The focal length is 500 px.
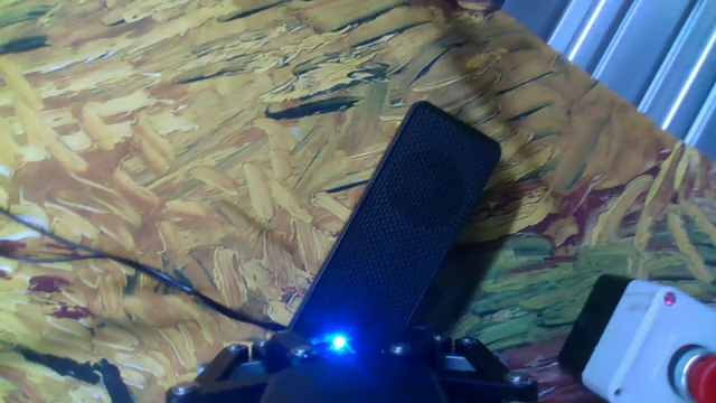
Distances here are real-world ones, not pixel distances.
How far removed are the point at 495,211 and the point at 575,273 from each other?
66 millimetres

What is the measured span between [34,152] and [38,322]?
0.352 ft

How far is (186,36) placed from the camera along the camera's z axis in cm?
33.1

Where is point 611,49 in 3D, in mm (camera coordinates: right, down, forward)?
(169, -99, 343)

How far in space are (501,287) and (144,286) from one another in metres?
0.230

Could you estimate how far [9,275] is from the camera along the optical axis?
31.8 cm

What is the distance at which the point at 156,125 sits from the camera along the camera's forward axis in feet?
1.077

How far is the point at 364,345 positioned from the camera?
276mm

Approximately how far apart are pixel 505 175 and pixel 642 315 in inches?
4.48

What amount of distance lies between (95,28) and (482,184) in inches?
10.40

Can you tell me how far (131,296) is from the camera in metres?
0.321

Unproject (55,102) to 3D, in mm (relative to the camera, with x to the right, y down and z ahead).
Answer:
(-197, -61, 327)

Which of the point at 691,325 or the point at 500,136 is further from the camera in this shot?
the point at 500,136

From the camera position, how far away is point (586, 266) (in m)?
0.334

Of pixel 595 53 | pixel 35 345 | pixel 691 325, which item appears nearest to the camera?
pixel 691 325

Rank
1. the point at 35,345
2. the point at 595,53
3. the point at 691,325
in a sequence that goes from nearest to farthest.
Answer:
the point at 691,325, the point at 35,345, the point at 595,53

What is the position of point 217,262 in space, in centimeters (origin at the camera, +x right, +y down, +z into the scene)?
(-9.3, 4.3, 32.7)

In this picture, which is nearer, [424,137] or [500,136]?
[424,137]

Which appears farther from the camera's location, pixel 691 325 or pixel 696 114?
pixel 696 114

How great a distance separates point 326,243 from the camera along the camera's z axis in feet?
1.081

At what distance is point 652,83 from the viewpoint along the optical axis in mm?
343

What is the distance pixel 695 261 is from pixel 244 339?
11.87 inches

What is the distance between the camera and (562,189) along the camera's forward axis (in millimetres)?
335
